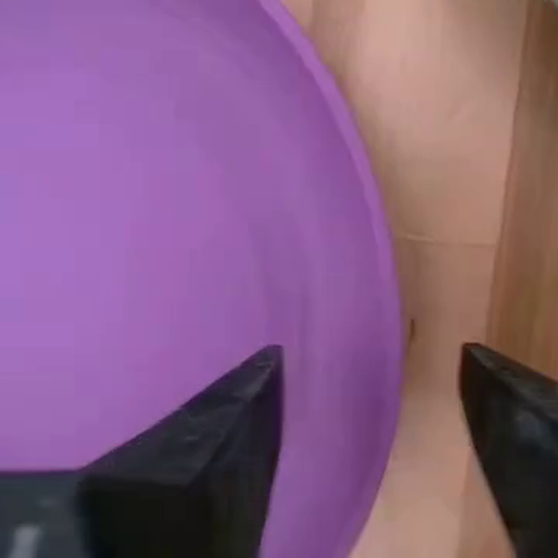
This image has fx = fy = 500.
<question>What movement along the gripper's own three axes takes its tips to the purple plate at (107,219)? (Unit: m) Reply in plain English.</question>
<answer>Roughly 0.067 meters to the left, 0.027 meters up and 0.030 meters forward.</answer>
